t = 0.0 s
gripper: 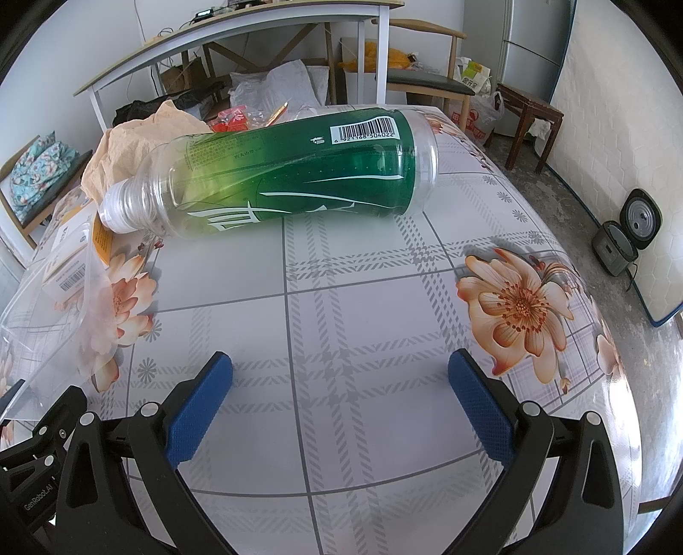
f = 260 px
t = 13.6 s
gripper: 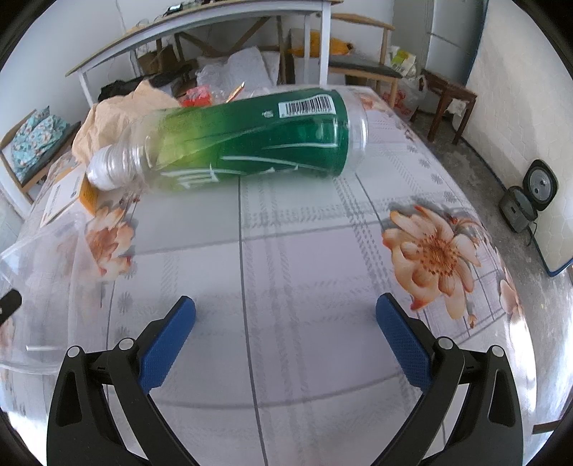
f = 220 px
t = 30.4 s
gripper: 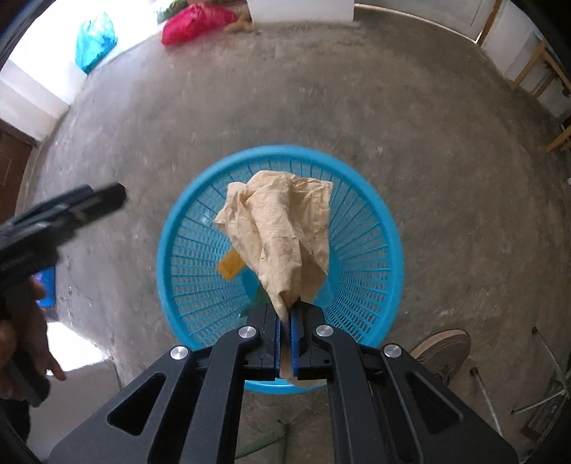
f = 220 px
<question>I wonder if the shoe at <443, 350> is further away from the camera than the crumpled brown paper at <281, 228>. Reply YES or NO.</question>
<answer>YES</answer>
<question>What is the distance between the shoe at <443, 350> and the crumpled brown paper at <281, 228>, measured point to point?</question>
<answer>45.8 cm</answer>
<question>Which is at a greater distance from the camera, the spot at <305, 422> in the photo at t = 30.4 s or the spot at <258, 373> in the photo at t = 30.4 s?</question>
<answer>the spot at <305, 422> in the photo at t = 30.4 s</answer>
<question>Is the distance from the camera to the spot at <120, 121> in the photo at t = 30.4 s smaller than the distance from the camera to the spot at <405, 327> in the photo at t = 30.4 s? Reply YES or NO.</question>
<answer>NO</answer>
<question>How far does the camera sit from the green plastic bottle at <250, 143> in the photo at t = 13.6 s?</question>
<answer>12.6 cm</answer>
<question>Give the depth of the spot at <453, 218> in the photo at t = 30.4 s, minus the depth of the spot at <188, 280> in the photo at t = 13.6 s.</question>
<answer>26.1 cm</answer>
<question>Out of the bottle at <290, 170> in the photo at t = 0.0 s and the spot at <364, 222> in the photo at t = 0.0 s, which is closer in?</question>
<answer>the bottle at <290, 170> in the photo at t = 0.0 s</answer>
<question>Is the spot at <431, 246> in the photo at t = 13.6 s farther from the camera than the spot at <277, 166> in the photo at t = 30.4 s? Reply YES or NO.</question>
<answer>NO</answer>
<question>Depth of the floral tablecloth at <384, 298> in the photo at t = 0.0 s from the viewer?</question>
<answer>13.5 cm</answer>
